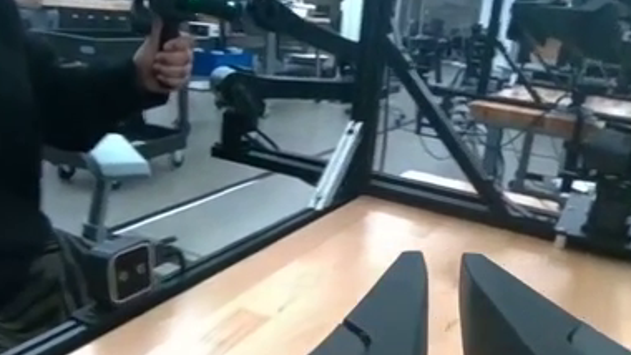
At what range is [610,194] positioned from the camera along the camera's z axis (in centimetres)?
65.1

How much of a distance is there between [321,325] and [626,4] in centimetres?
45.3

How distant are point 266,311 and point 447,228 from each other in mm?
324

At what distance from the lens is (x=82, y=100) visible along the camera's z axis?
2.547ft

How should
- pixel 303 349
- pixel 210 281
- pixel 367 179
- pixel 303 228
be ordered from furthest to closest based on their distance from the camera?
1. pixel 367 179
2. pixel 303 228
3. pixel 210 281
4. pixel 303 349

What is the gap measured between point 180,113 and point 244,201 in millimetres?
1215

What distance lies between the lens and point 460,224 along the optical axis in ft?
2.429

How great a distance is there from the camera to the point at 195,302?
1.664 ft

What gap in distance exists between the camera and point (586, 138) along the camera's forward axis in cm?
65.5

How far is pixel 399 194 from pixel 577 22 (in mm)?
374

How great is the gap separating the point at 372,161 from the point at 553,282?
35.1cm

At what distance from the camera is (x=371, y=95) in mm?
812

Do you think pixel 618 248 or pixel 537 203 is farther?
pixel 537 203

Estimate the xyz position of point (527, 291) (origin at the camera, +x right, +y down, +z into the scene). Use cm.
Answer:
(3.4, 1.8, 8.1)

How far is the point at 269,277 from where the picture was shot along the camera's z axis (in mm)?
560

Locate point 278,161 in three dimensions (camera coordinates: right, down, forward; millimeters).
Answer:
(-60, -26, 930)

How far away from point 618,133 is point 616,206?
3.80 inches

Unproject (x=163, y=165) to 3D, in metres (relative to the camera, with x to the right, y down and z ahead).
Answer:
(-1.091, -0.089, 4.103)

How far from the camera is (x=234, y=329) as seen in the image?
46.8 cm

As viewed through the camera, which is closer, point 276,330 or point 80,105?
point 276,330

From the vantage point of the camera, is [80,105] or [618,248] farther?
[80,105]

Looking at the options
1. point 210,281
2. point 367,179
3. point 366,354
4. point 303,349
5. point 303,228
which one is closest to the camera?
point 366,354

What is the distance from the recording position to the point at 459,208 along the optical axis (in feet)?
2.511
